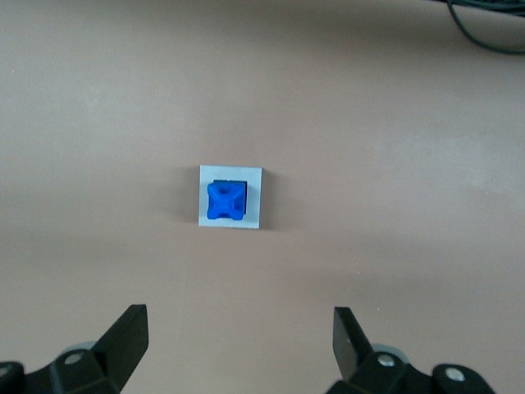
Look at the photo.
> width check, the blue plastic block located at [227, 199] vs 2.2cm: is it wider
yes
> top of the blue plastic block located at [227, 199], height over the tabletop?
Its top is 14.2cm up.
